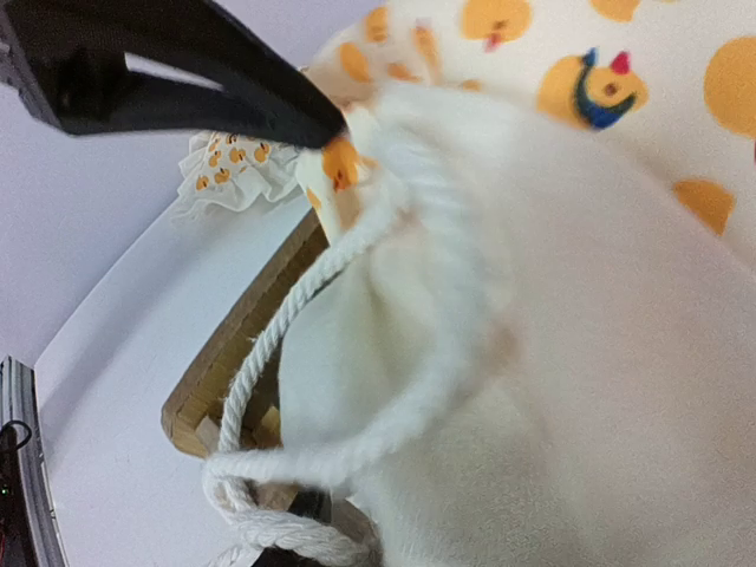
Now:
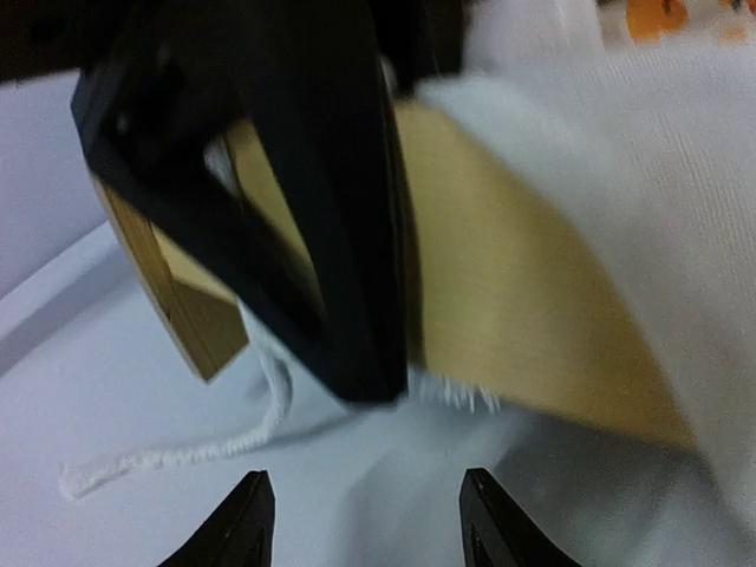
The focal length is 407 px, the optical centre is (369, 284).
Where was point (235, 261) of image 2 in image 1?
moved
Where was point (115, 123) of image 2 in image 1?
moved
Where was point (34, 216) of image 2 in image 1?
[56, 261]
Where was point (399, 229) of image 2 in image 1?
moved
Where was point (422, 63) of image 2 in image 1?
moved
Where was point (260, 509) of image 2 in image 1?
on the gripper
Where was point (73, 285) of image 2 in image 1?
[113, 339]
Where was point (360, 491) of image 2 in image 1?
out of view
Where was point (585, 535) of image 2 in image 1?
out of view
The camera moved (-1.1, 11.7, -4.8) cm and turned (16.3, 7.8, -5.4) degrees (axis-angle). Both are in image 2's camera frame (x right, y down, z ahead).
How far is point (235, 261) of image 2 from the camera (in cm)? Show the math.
Same point in image 1: it moved, so can't triangulate
Depth ≈ 7.2 cm
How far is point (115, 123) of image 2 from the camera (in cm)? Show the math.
Same point in image 1: it moved, so can't triangulate
Depth ≈ 5.9 cm
